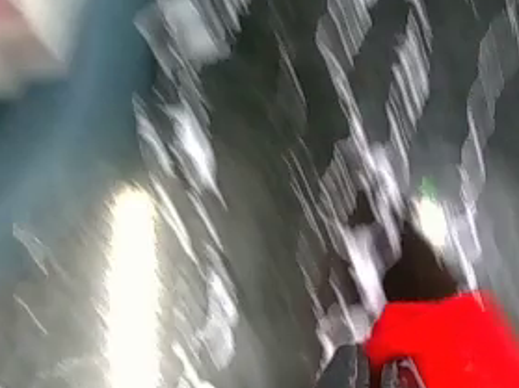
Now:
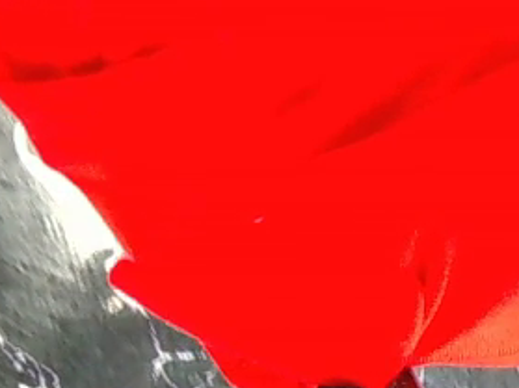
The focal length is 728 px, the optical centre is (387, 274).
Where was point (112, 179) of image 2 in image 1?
out of view
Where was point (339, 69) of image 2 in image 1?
out of view
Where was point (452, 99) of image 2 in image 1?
out of view
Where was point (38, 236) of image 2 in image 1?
out of view
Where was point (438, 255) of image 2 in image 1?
out of view
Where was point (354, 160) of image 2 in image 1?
out of view
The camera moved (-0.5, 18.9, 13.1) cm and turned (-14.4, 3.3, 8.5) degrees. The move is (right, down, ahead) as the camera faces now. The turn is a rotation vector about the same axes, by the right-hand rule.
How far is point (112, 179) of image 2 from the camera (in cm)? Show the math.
Match in image 1: out of view, so can't triangulate
Estimated depth ≈ 20.5 cm
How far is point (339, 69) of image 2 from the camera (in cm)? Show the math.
Match in image 1: out of view, so can't triangulate
Estimated depth ≈ 21.0 cm
